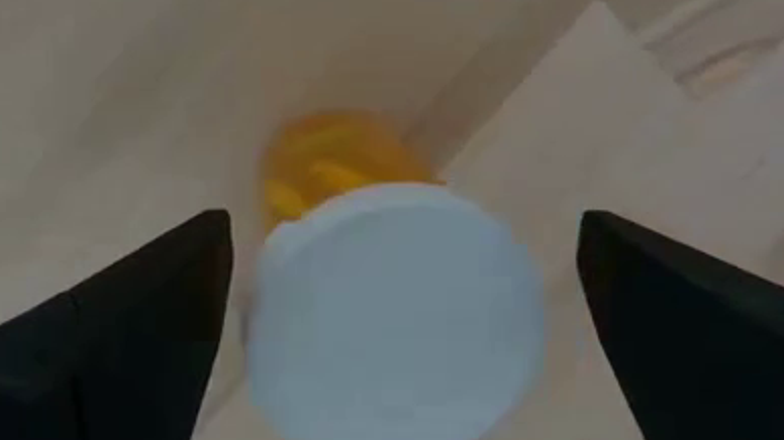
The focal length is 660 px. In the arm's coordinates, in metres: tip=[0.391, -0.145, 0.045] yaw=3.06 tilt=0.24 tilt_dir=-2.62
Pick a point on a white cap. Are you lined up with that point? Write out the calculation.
White cap: pixel (397, 327)
Where the gripper would land: (414, 243)
Gap right in the image ≈ -0.008 m
Gap up in the image ≈ -0.006 m
Image right, in the arm's axes = (cos(yaw), sin(yaw)) = (cos(3.06), sin(3.06)) = (-0.997, 0.082)
Image up, in the arm's axes = (-sin(yaw), cos(yaw)) = (-0.082, -0.997)
Move = gap right * image right + gap up * image up = -0.008 * (-0.997, 0.082) + (-0.006) * (-0.082, -0.997) = (0.008, 0.005) m
New position = tip + move = (0.391, -0.145) + (0.008, 0.005) = (0.399, -0.140) m
Distance to move = sqrt(0.008^2 + 0.005^2) = 0.009 m
Lined up (within 0.02 m)? 0.009 < 0.02, so yes
